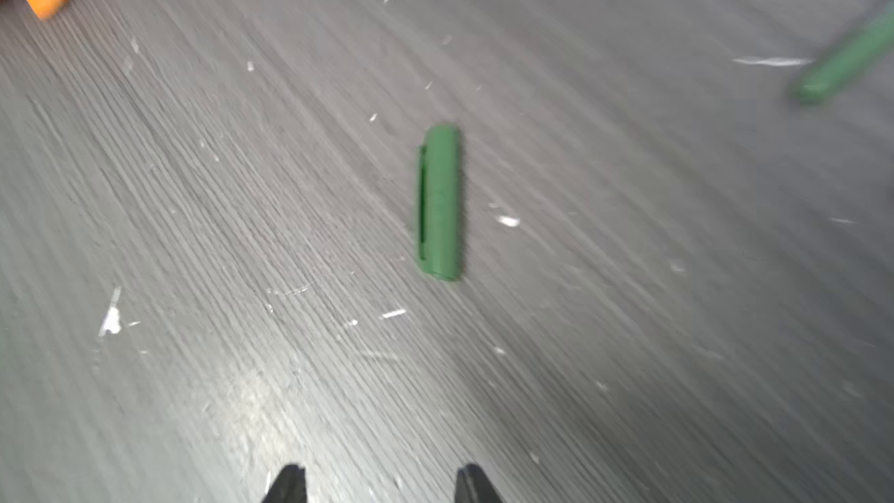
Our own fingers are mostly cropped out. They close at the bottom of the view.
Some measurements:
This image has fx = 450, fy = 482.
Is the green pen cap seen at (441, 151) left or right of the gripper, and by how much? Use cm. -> Right 1.9cm.
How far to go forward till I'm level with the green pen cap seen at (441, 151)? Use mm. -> ~112mm.
